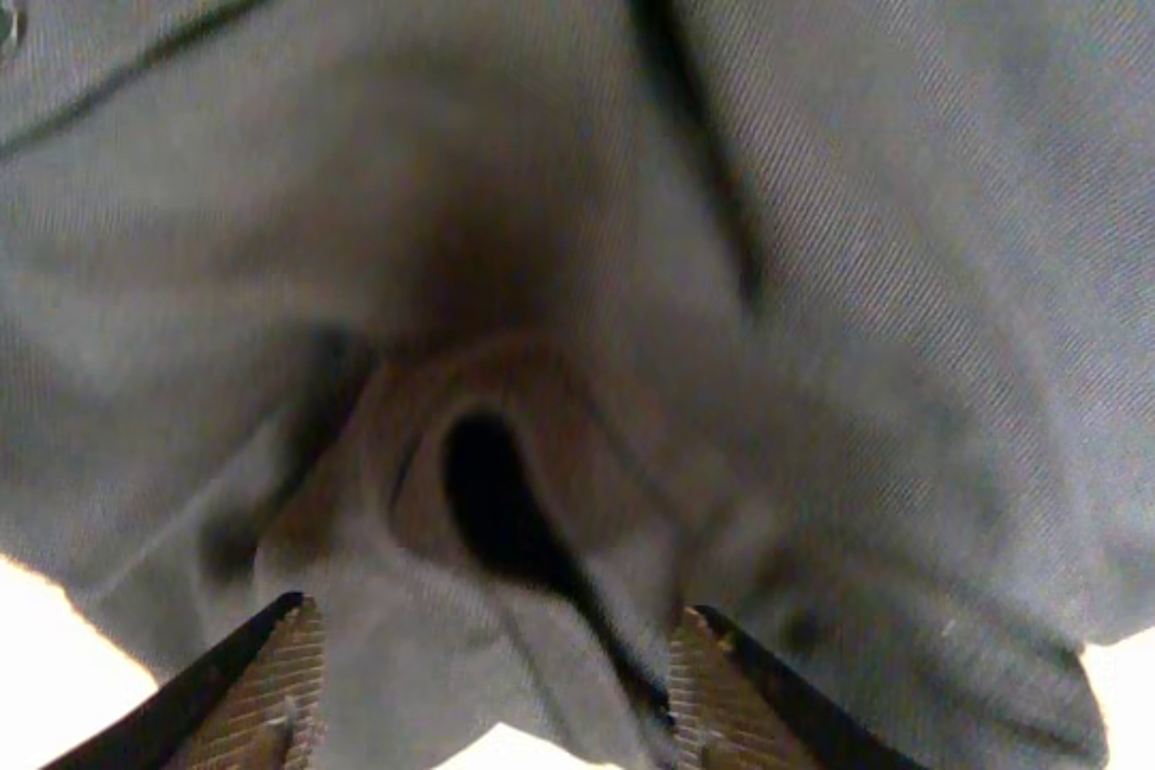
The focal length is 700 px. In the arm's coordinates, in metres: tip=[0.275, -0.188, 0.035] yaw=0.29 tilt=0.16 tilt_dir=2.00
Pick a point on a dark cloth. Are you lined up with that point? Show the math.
Dark cloth: pixel (807, 212)
Going straight down, the gripper lands at: (501, 565)
Gap right in the image ≈ 0.044 m
Gap up in the image ≈ 0.056 m
Image right, in the arm's axes = (cos(yaw), sin(yaw)) = (cos(0.29), sin(0.29)) = (0.958, 0.286)
Image up, in the arm's axes = (-sin(yaw), cos(yaw)) = (-0.286, 0.958)
Move = gap right × image right + gap up × image up = 0.044 × (0.958, 0.286) + 0.056 × (-0.286, 0.958) = (0.026, 0.066) m
New position = tip + move = (0.275, -0.188) + (0.026, 0.066) = (0.301, -0.122) m
Distance to move = √(0.026² + 0.066²) = 0.071 m
Lined up (within 0.02 m)? 0.071 ≥ 0.02, so no
